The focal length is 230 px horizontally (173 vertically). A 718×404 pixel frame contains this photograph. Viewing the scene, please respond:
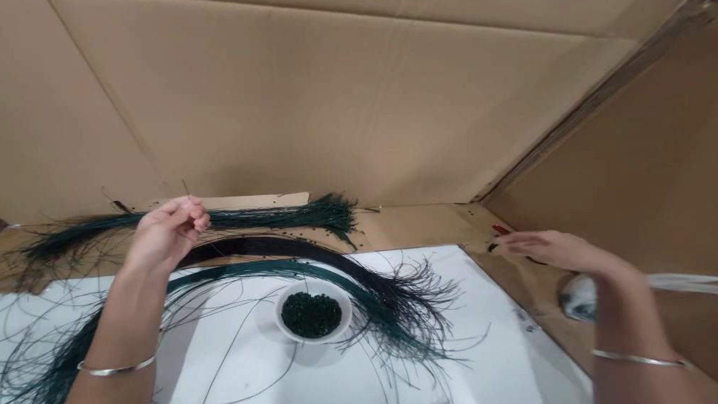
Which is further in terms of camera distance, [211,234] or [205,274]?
[211,234]

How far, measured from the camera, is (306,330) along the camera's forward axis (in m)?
0.31

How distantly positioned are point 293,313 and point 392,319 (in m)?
0.17

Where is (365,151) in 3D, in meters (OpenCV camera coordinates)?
(0.008, -0.131, 0.473)

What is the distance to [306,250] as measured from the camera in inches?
18.15

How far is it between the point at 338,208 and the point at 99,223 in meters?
0.52

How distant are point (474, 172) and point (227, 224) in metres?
0.61

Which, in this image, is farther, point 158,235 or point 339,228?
point 339,228

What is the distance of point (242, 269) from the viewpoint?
0.39m

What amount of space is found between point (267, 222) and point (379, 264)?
0.908 feet

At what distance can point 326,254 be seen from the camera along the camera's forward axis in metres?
0.46

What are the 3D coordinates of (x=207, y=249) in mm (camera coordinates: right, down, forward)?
(-309, 129, 406)

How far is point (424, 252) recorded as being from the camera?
1.785 ft

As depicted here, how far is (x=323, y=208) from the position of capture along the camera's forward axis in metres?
0.53

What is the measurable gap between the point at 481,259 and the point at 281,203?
1.679 feet

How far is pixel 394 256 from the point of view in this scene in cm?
51.4

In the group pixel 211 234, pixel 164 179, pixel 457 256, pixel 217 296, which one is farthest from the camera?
pixel 457 256

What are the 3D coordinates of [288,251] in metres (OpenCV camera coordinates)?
(-0.146, 0.138, 0.447)

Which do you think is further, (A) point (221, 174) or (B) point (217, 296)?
(A) point (221, 174)

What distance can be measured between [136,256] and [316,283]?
0.897 ft

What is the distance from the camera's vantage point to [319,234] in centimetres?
50.9

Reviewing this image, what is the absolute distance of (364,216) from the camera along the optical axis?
60.2cm

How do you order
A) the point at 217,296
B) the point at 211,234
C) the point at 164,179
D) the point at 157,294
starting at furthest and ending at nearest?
1. the point at 211,234
2. the point at 164,179
3. the point at 217,296
4. the point at 157,294
